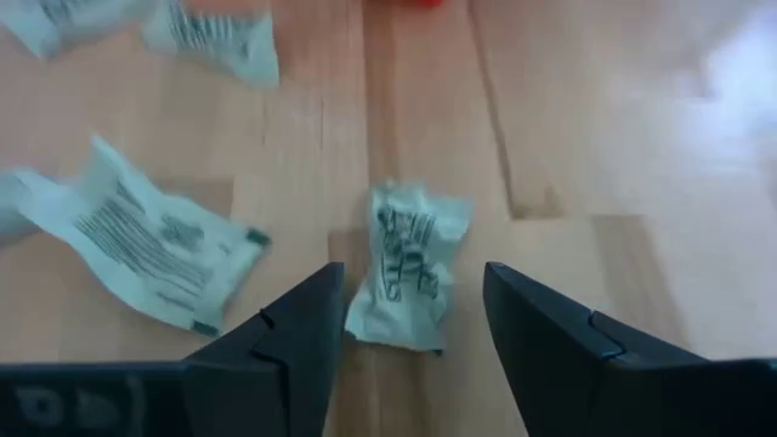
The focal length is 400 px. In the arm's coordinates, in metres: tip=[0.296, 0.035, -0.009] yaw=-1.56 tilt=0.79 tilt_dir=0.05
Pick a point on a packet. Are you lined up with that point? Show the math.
Packet: at (419, 222)
Where the gripper would land if it went straight down: (425, 284)
Error right in the image ≈ -0.001 m
Error up in the image ≈ 0.018 m
Image right, in the arm's axes = (cos(yaw), sin(yaw)) = (cos(-1.56), sin(-1.56)) = (0.011, -1.000)
Image up, in the arm's axes = (-sin(yaw), cos(yaw)) = (1.000, 0.011)
Move = error right × image right + error up × image up = -0.001 × (0.011, -1.000) + 0.018 × (1.000, 0.011) = (0.018, 0.001) m
New position = tip + move = (0.296, 0.035) + (0.018, 0.001) = (0.314, 0.036) m
Length of the move = √(0.018² + 0.001²) = 0.018 m
Lined up (within 0.02 m)? 0.018 < 0.02, so yes
